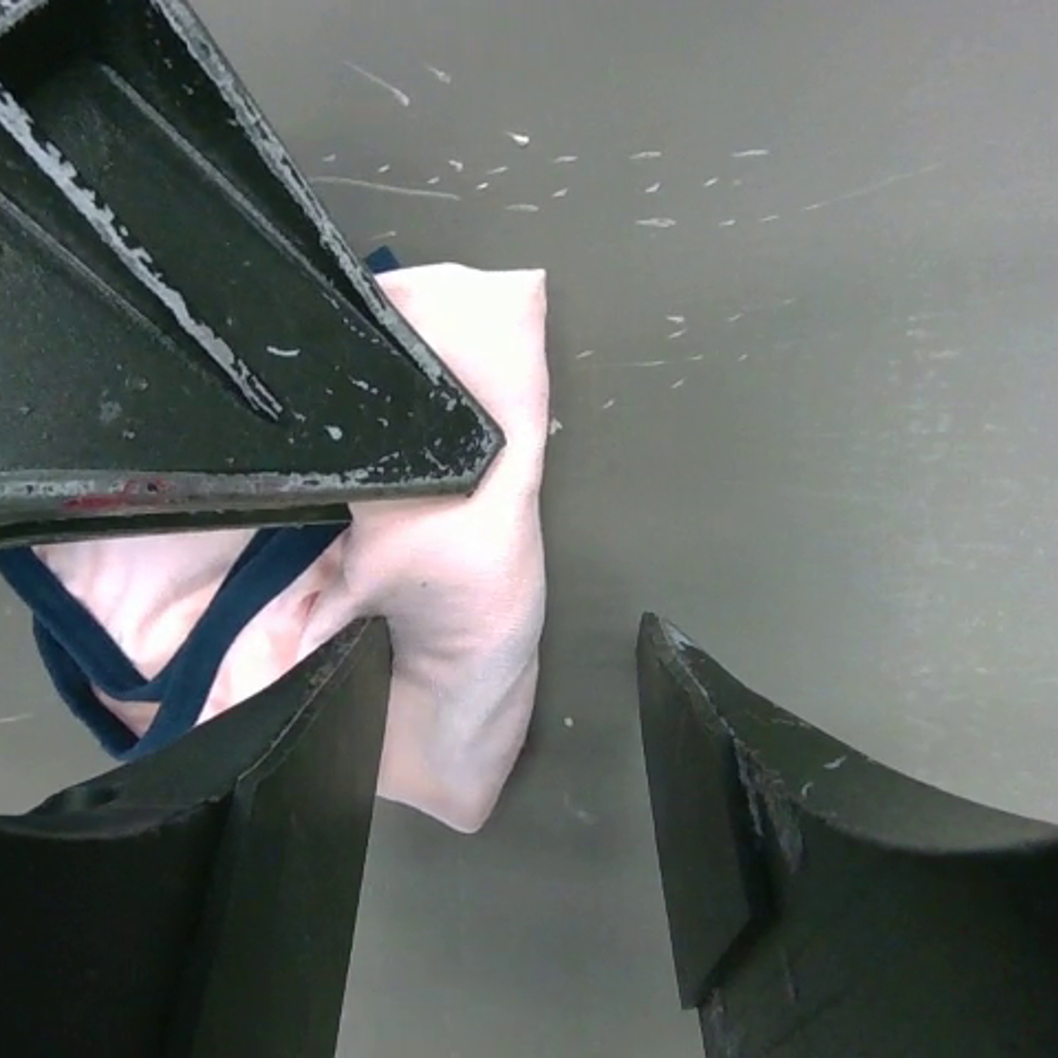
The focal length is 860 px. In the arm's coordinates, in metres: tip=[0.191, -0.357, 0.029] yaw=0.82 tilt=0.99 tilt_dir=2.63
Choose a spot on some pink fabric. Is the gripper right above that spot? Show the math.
Pink fabric: at (444, 567)
Where the gripper would land: (508, 641)
Gap right in the image ≈ -0.005 m
Gap up in the image ≈ 0.012 m
Image right, in the arm's axes = (cos(yaw), sin(yaw)) = (cos(0.82), sin(0.82)) = (0.682, 0.731)
Image up, in the arm's axes = (-sin(yaw), cos(yaw)) = (-0.731, 0.682)
Move = gap right × image right + gap up × image up = -0.005 × (0.682, 0.731) + 0.012 × (-0.731, 0.682) = (-0.012, 0.005) m
Target = tip + move = (0.191, -0.357) + (-0.012, 0.005) = (0.179, -0.352) m
Length of the move = √((-0.012)² + 0.005²) = 0.013 m
Lined up (within 0.02 m)? 0.013 < 0.02, so yes
